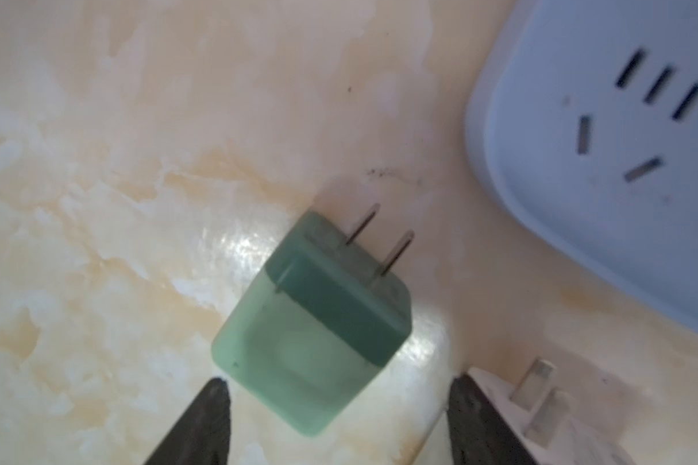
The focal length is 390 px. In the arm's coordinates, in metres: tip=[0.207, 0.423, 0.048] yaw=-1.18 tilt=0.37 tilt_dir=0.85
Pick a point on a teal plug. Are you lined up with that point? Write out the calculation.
Teal plug: at (319, 324)
Going straight down, the gripper lands at: (338, 379)
Error right in the picture ≈ -0.005 m
Error up in the picture ≈ 0.014 m
Picture right, in the arm's axes = (cos(yaw), sin(yaw)) = (cos(-1.18), sin(-1.18)) = (0.381, -0.925)
Picture up, in the arm's axes = (-sin(yaw), cos(yaw)) = (0.925, 0.381)
Move = error right · picture right + error up · picture up = -0.005 · (0.381, -0.925) + 0.014 · (0.925, 0.381) = (0.011, 0.010) m
New position = tip + move = (0.207, 0.423) + (0.011, 0.010) = (0.218, 0.433) m
Length of the move = √(0.011² + 0.010²) = 0.015 m
Lined up (within 0.02 m)? 0.015 < 0.02, so yes
